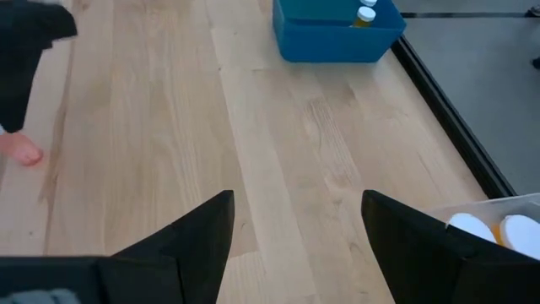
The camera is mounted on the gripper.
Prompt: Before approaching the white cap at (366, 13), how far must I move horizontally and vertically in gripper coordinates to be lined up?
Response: Right 129 mm, then up 108 mm.

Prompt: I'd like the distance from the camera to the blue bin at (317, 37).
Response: Approximately 376 mm.

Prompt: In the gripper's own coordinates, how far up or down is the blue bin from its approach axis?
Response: Up 73 mm.

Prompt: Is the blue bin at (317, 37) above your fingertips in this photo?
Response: Yes.

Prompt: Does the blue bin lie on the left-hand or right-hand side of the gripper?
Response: Right.

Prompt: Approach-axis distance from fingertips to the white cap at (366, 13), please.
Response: Approximately 350 mm.

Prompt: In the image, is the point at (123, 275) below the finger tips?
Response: Yes.

